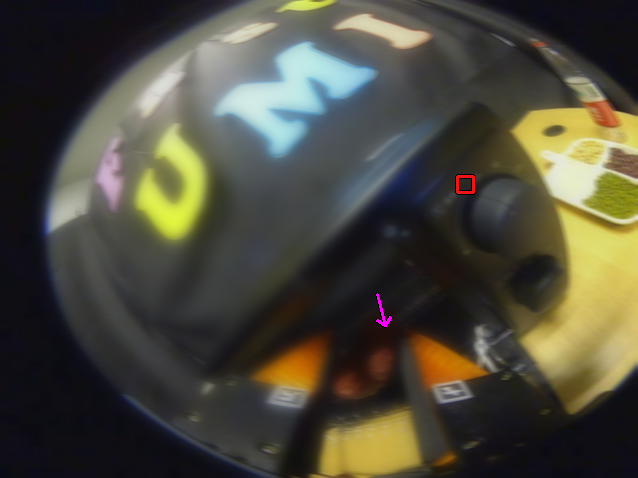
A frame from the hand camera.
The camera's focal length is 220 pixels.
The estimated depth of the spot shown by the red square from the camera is 6.2 centimetres.
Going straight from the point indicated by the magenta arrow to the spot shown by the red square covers 11.5 centimetres.
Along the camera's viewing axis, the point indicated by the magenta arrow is 13.1 centimetres out.
